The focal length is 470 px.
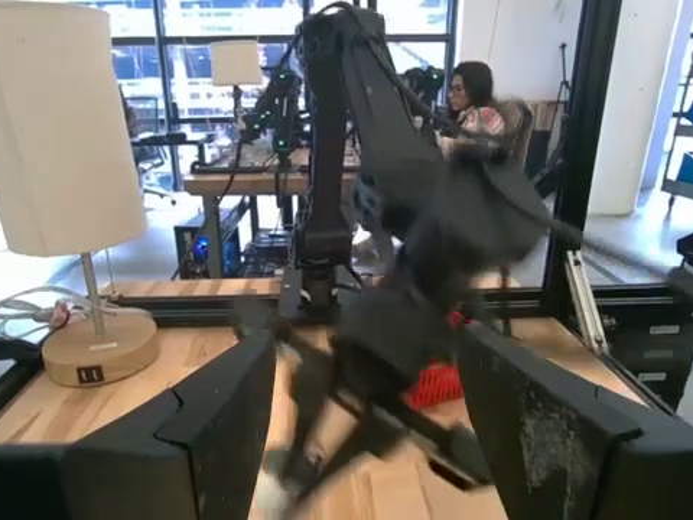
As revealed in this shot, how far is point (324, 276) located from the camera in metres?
0.699

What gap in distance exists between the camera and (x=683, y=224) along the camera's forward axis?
3969 millimetres

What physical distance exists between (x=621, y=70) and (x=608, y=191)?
0.958m

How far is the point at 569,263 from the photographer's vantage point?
2.250ft

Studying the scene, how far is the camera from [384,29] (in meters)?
0.447

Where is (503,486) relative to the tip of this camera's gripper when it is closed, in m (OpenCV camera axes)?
(0.023, 0.021, -0.023)

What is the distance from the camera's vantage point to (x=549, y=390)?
73mm

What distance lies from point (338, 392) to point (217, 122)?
429.2cm

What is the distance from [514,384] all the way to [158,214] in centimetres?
476.1

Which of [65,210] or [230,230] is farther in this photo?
[230,230]

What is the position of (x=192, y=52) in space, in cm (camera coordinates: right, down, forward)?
(-133.8, -180.0, 401.5)

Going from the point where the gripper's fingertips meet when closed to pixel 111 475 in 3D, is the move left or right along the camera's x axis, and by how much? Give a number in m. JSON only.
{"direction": "left", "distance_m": 0.026}

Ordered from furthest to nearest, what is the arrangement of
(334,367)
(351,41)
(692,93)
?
1. (692,93)
2. (351,41)
3. (334,367)

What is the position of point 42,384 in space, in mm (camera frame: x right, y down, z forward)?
(-370, 152, 549)

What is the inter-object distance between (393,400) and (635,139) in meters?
4.427

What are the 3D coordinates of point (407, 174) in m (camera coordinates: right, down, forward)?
(0.045, -0.063, 0.349)

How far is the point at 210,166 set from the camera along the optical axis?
2.096 meters

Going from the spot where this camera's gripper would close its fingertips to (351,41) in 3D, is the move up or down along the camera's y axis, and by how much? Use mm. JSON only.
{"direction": "up", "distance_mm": 218}

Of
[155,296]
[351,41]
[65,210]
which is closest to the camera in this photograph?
[351,41]

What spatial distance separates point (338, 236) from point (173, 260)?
288.2 cm

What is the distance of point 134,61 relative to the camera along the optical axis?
13.206ft

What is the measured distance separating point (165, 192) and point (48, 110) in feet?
14.330

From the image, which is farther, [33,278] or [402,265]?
[33,278]

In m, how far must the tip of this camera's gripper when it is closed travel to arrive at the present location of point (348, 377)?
0.170

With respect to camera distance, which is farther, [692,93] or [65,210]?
[692,93]

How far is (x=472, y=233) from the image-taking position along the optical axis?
9.83 inches

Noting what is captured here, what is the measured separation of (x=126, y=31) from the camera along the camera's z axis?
3.946 meters
